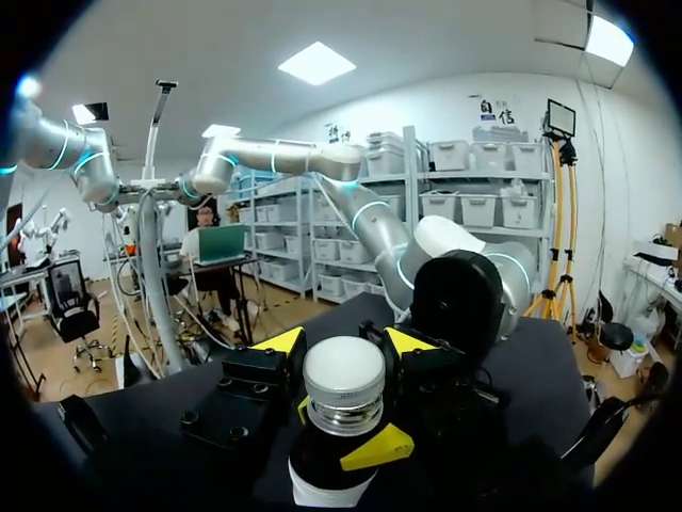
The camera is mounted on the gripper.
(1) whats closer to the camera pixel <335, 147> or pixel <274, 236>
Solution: Pixel <335, 147>.
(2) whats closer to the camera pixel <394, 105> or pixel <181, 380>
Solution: Pixel <181, 380>.
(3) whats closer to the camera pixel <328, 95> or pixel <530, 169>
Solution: Pixel <530, 169>.
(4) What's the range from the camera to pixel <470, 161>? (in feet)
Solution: 5.2 feet.
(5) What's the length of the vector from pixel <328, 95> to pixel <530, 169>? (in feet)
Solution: 7.9 feet.
